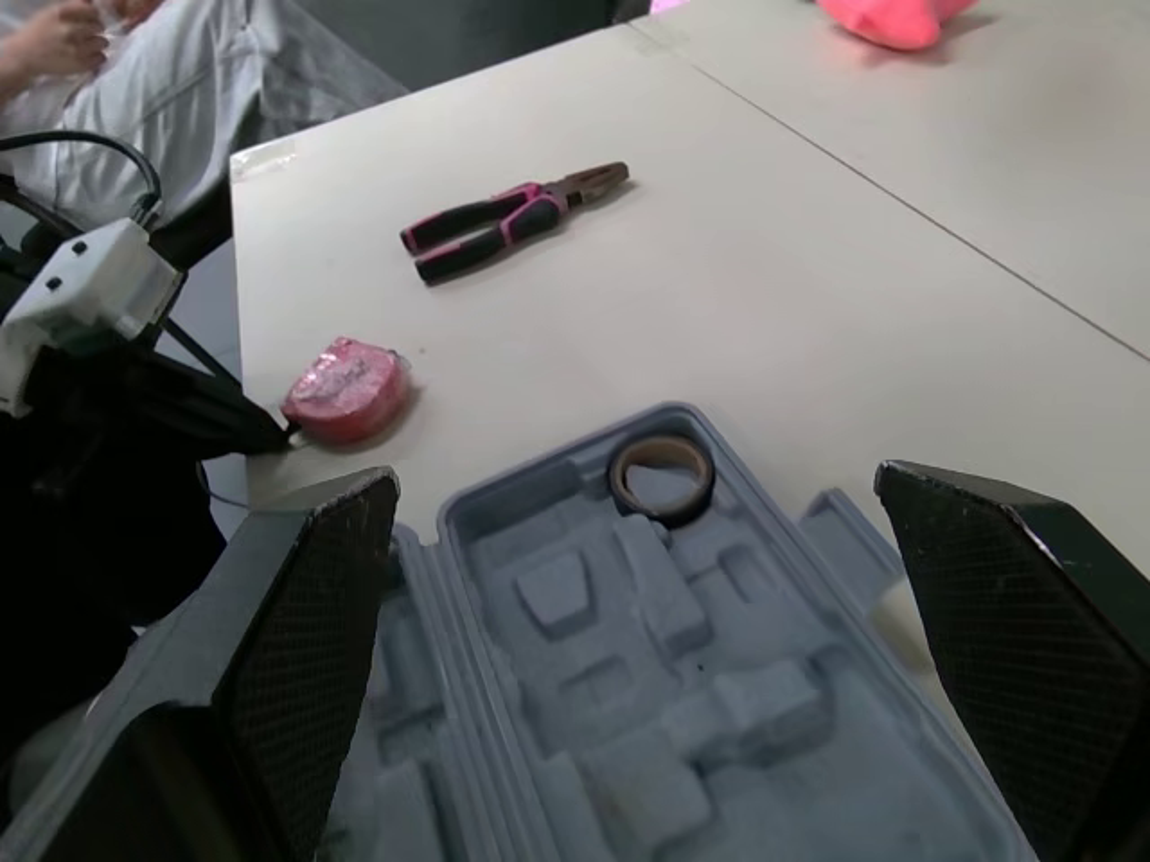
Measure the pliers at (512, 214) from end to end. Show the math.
Real span ~ 14.8 cm
Edges: (417, 257), (624, 165)
Span in the image = sqrt((624 - 417)**2 + (257 - 165)**2) = 227 px
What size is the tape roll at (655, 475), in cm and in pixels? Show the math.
Real span ~ 4.4 cm
Edges: (612, 462), (711, 493)
Span in the image = sqrt((711 - 612)**2 + (493 - 462)**2) = 104 px
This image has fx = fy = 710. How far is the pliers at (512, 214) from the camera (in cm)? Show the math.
Depth = focal length * real span / span in the image = 710 * 14.8 / 227 = 46.3 cm
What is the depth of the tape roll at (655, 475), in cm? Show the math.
Depth = focal length * real span / span in the image = 710 * 4.4 / 104 = 30.0 cm
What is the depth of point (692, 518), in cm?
27.9
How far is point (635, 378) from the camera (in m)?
0.348
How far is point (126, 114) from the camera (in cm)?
96.2
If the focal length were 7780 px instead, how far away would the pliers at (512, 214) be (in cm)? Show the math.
Depth = focal length * real span / span in the image = 7780 * 14.8 / 227 = 507.2 cm
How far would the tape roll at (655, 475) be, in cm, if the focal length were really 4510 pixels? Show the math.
Depth = focal length * real span / span in the image = 4510 * 4.4 / 104 = 190.8 cm
